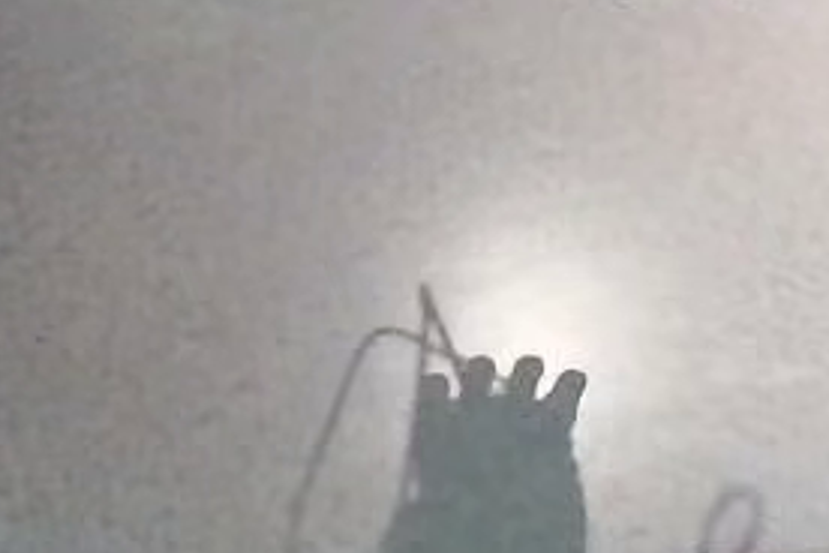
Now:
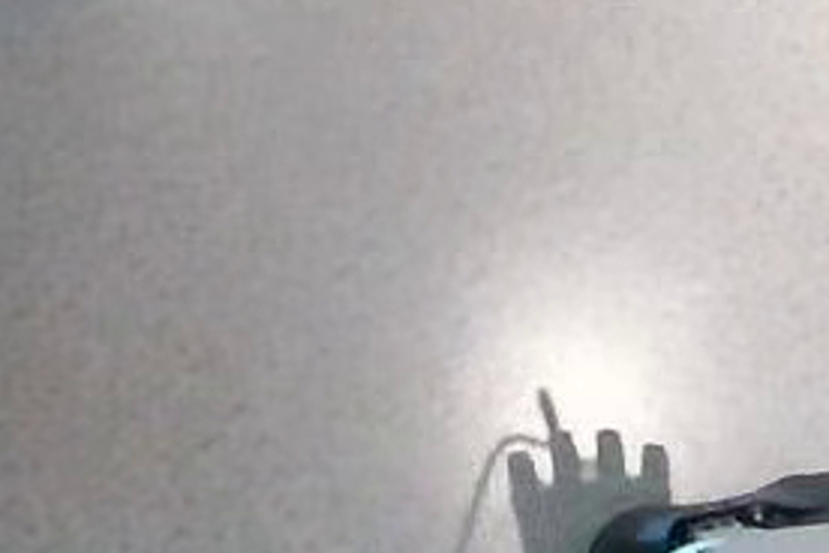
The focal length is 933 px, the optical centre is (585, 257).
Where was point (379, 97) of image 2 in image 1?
[423, 61]
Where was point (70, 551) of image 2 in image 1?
[44, 518]
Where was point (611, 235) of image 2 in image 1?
[655, 243]
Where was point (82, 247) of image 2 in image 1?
[83, 185]
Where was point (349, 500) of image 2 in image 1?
[352, 496]
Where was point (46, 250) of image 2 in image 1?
[42, 184]
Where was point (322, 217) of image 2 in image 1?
[349, 185]
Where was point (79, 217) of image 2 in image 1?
[82, 151]
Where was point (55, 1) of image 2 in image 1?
out of view
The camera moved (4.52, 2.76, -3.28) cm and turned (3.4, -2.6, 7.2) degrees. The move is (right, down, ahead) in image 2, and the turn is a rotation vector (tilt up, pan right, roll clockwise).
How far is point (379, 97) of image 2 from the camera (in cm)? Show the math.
In image 1: (423, 61)
Lens distortion: small
Corrected for the turn = (423, 61) rotated by (-3.4, 2.6, -7.2) degrees = (448, 138)
Shift in x = 448 - 379 = 69 px
Pixels from centre = 448 - 585 = -137 px
Depth = (focal length · move right - pixels from centre · move ahead) / shift = (933 · 4.52 - (-137) · (-3.28)) / 69 = (4217.16 - 449.36) / 69 = 3767.8 / 69 = 54.6 cm
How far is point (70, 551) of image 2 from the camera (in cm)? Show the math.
In image 1: (44, 518)
Lens distortion: small
Corrected for the turn = (44, 518) rotated by (-3.4, 2.6, -7.2) degrees = (129, 635)
Shift in y = 635 - 551 = 84 px
Pixels from centre = 635 - 257 = 378 px
Depth = (focal length · move down - pixels from centre · move ahead) / shift = (933 · 2.76 - 378 · (-3.28)) / 84 = (2575.08 - (-1239.84)) / 84 = 3814.92 / 84 = 45.4 cm
